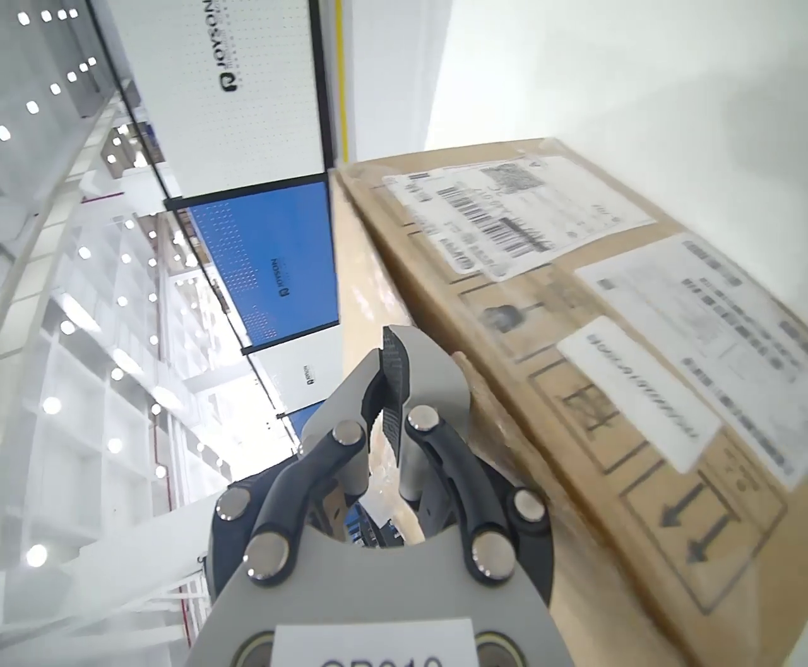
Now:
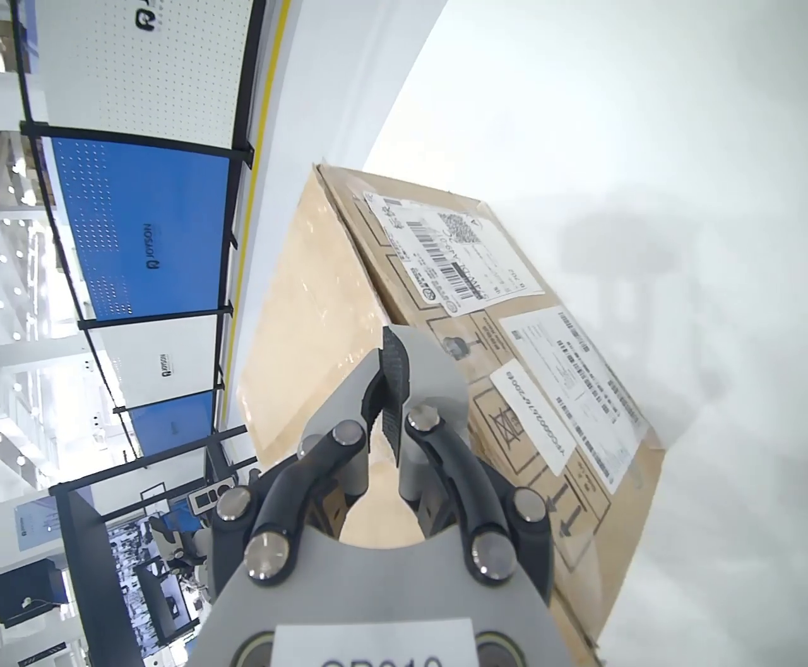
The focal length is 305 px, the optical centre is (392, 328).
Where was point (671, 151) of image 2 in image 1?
out of view
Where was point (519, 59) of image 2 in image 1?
out of view
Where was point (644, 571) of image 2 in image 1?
out of view
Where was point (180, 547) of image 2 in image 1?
hidden
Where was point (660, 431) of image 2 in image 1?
out of view
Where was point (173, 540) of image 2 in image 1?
hidden
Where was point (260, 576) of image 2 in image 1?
on the gripper
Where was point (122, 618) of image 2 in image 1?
hidden
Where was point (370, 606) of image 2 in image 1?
on the gripper
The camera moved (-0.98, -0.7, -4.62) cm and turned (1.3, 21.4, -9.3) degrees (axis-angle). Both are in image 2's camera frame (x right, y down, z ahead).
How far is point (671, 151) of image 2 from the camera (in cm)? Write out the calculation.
In image 1: out of view, so can't triangulate
Depth ~ 16.5 cm
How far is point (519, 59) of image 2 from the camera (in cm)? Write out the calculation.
In image 1: out of view, so can't triangulate
Depth ~ 21.8 cm
